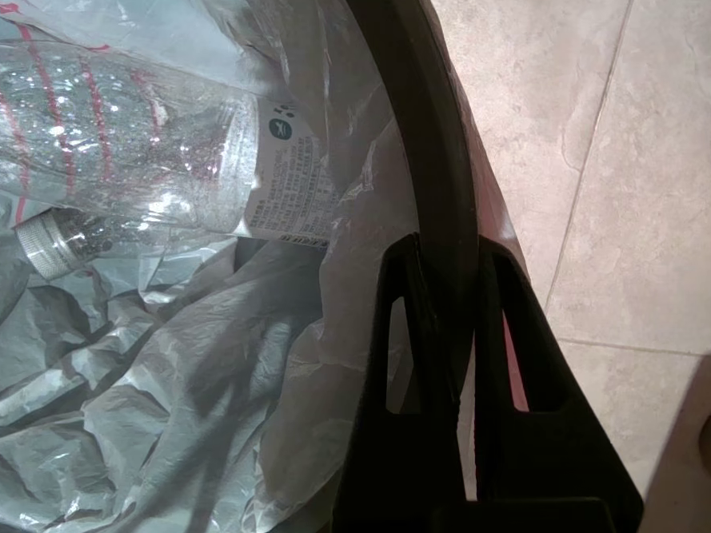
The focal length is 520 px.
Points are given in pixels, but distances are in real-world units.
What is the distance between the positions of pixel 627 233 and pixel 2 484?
0.457 m

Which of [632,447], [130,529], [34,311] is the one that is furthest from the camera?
[632,447]

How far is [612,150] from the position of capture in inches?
16.33

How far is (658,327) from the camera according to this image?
1.538 feet

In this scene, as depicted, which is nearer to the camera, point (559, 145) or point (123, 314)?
point (123, 314)

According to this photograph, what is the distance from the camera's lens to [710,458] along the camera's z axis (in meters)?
0.498

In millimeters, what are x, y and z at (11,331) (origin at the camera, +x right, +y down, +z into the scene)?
(-140, 27, 222)

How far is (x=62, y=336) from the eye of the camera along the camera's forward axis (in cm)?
22.6

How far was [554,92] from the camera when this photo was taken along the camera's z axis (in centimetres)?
40.0

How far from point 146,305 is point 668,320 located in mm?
459

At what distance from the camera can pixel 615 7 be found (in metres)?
0.379

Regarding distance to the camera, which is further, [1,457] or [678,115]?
[678,115]

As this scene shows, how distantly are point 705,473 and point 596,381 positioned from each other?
19.4 cm

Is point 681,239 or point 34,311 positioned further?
point 681,239

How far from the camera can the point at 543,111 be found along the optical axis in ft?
1.329

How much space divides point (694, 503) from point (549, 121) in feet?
1.547

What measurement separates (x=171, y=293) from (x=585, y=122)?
0.346 metres

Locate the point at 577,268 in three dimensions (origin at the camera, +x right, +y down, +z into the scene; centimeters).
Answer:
(20.3, 0.1, 44.9)

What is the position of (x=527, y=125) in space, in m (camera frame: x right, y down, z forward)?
(0.141, -0.116, 0.409)

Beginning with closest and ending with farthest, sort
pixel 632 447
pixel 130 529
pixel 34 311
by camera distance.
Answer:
pixel 130 529 → pixel 34 311 → pixel 632 447

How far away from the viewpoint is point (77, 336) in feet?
0.745

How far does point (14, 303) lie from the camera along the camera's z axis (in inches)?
8.90

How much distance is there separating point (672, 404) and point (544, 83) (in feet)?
1.169
